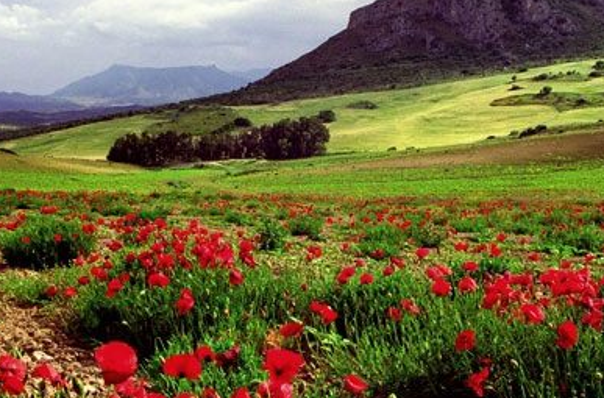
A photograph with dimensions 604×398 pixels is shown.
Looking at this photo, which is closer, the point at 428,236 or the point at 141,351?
the point at 141,351

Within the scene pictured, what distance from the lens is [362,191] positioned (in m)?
38.0

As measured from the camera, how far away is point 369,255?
9541 millimetres

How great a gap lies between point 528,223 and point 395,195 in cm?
1864

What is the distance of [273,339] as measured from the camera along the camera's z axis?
441cm

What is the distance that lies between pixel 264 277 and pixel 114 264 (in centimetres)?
194

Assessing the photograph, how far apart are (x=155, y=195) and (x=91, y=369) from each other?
2267 cm

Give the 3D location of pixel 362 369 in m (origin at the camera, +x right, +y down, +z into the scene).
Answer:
(0.43, 1.20, 4.05)

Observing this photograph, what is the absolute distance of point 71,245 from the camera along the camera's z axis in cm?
851

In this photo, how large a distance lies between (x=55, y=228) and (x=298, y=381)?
19.8ft

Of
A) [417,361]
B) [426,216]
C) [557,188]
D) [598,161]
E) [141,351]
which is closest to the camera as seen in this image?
[417,361]

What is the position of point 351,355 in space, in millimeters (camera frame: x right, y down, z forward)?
(419, 1298, 4789)

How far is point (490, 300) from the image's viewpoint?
13.6 feet

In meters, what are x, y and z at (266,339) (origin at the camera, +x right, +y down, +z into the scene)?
(-0.28, 1.09, 4.49)

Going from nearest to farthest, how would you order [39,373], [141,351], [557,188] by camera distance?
[39,373] < [141,351] < [557,188]

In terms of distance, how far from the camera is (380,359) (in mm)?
4049

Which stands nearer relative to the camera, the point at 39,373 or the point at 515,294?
the point at 39,373

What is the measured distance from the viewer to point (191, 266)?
19.7 ft

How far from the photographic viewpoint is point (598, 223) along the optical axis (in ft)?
50.2

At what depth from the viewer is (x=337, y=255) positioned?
9630 millimetres

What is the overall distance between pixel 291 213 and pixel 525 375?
13.1m

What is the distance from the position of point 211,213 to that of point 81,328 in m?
12.1

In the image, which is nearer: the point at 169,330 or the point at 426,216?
the point at 169,330
